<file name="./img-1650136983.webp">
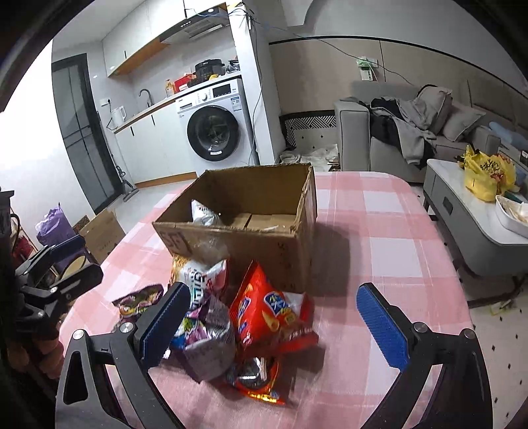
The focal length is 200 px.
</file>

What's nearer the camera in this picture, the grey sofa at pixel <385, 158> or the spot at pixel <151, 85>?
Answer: the grey sofa at pixel <385, 158>
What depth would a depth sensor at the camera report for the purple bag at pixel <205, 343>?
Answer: 16.1 cm
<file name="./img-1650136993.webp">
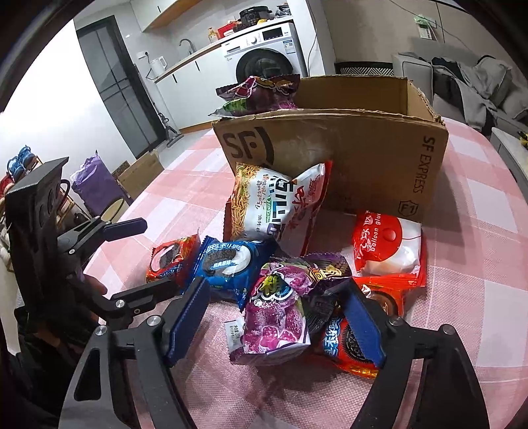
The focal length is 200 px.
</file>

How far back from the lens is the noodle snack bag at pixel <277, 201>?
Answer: 18.1 cm
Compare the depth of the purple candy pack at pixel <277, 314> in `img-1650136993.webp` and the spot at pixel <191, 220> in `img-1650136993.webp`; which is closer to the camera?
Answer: the purple candy pack at pixel <277, 314> in `img-1650136993.webp`
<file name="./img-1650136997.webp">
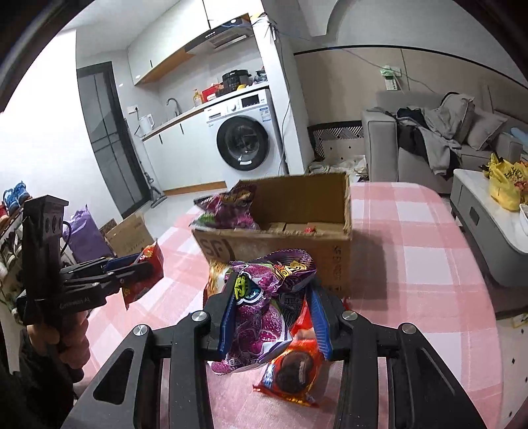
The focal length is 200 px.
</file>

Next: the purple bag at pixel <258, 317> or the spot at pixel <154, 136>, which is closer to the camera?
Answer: the purple bag at pixel <258, 317>
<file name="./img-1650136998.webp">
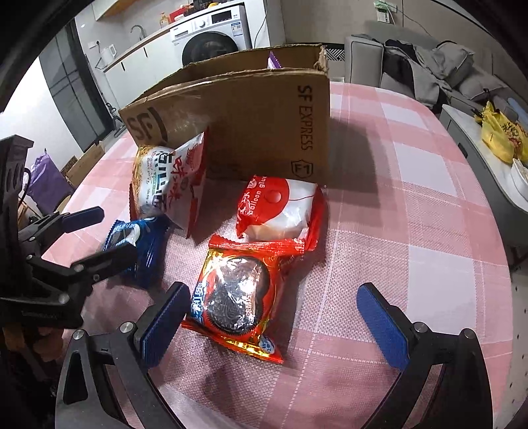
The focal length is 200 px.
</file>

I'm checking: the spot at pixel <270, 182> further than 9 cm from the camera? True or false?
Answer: true
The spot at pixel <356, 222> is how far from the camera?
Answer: 17.9 cm
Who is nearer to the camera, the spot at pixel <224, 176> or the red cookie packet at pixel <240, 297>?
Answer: the red cookie packet at pixel <240, 297>
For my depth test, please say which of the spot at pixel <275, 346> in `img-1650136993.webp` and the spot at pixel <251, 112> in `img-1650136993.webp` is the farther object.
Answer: the spot at pixel <251, 112> in `img-1650136993.webp`
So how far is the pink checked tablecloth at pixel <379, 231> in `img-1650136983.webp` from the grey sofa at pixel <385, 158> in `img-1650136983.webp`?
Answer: 125.6 cm
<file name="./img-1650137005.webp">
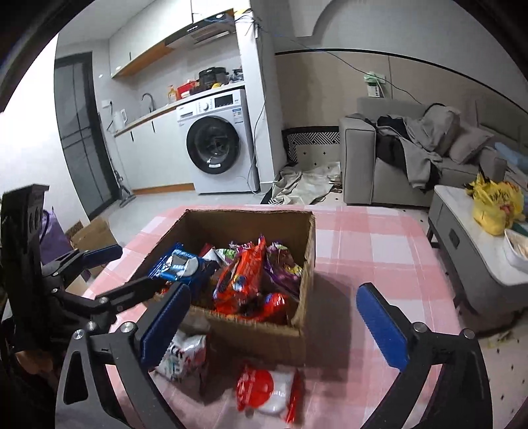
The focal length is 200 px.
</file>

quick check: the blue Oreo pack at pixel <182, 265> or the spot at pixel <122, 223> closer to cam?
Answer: the blue Oreo pack at pixel <182, 265>
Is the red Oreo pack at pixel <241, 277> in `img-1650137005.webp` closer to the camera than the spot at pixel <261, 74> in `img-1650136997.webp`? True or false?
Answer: true
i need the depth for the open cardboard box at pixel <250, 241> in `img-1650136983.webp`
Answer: 23.9 cm
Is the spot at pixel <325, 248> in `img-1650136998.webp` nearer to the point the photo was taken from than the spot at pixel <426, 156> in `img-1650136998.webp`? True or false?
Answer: true
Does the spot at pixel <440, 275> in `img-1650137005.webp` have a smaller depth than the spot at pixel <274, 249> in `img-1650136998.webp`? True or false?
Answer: false
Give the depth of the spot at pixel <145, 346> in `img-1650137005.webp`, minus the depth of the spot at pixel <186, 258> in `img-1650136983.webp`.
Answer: -23.6 cm
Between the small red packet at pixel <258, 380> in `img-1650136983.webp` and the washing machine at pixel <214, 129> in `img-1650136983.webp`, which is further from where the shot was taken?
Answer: the washing machine
